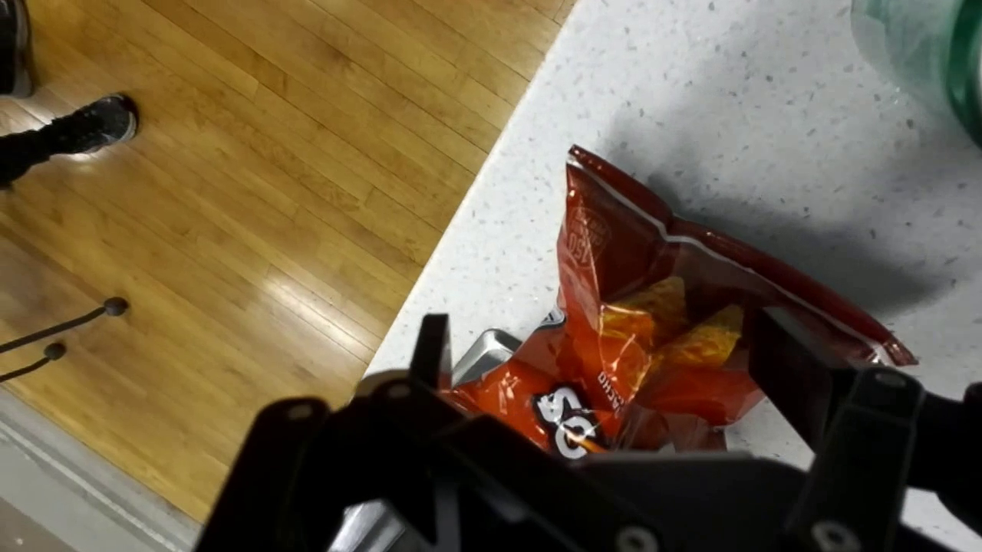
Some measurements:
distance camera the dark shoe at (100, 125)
In this image, the depth of the dark shoe at (100, 125) is roughly 4.2 feet.
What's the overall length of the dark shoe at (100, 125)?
The object referred to as the dark shoe at (100, 125) is roughly 0.7 feet long.
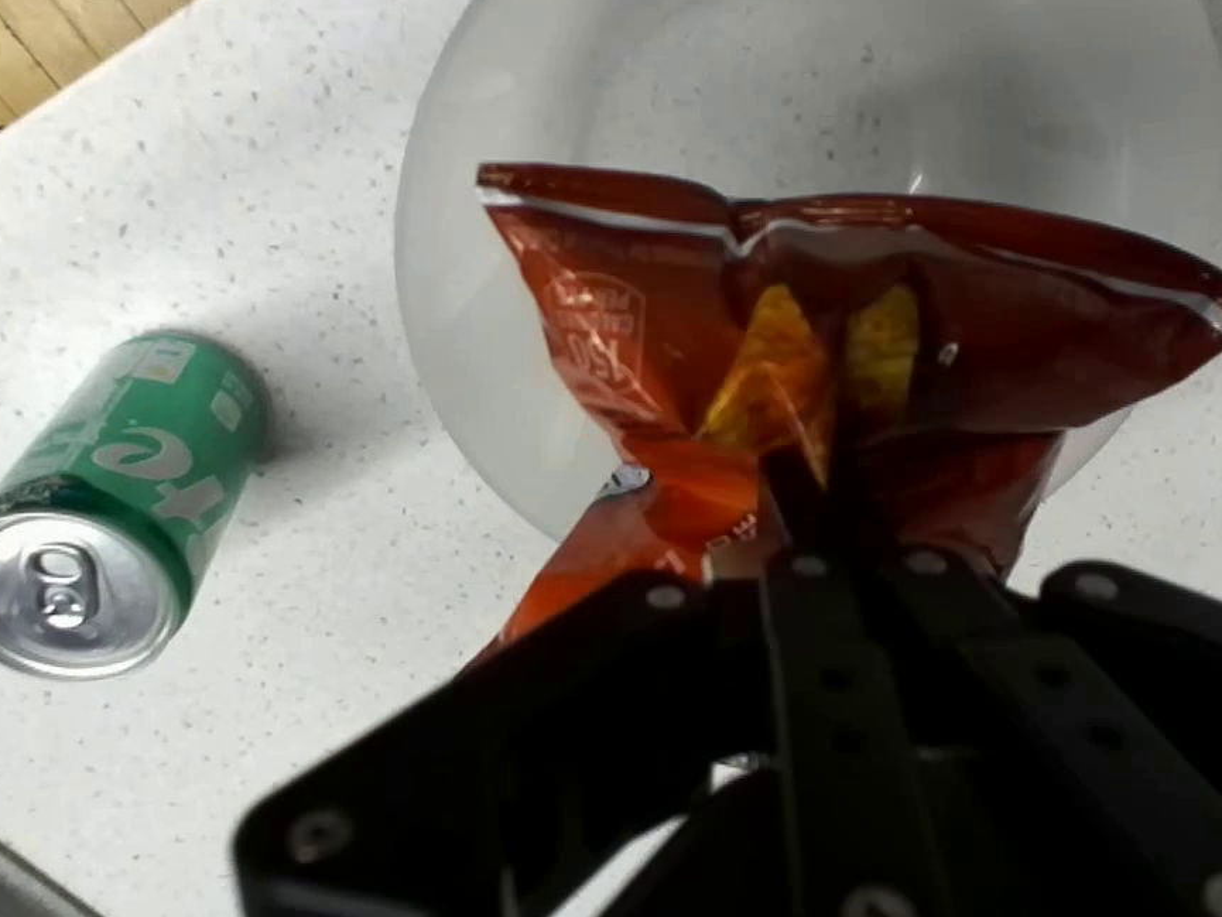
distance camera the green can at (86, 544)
In this image, the depth of the green can at (86, 544) is roughly 0.8 feet.
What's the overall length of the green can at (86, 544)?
The object referred to as the green can at (86, 544) is roughly 0.4 feet long.
